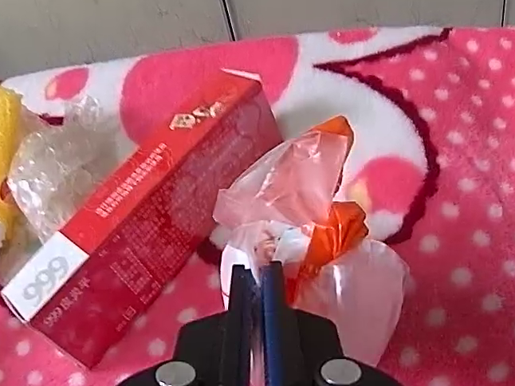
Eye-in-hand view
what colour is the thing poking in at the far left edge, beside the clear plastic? It's yellow.
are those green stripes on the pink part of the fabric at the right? No, the pink fabric there has white dots, not green stripes.
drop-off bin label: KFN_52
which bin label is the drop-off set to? The drop-off bin label is KFN_52.
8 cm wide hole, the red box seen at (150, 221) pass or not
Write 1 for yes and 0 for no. 1
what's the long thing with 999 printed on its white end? It's a cardboard box.
